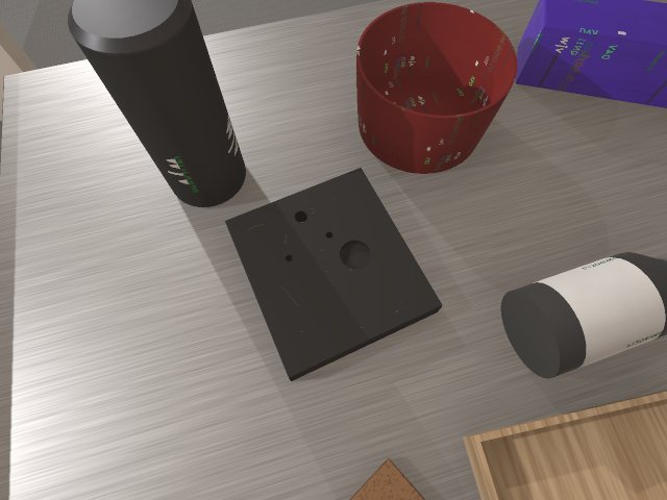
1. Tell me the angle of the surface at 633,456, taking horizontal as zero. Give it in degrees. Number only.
0
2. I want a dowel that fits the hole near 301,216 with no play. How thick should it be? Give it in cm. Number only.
0.8
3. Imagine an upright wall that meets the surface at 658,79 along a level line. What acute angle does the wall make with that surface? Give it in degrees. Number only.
0
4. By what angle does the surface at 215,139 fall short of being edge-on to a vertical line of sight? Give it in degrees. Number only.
0
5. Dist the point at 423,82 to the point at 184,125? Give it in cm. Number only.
19.9
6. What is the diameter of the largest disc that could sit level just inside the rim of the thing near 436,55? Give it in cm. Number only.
9.7
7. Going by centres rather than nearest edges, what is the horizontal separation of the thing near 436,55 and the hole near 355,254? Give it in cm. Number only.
12.6
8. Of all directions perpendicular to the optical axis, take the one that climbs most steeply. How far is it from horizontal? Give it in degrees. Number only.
24
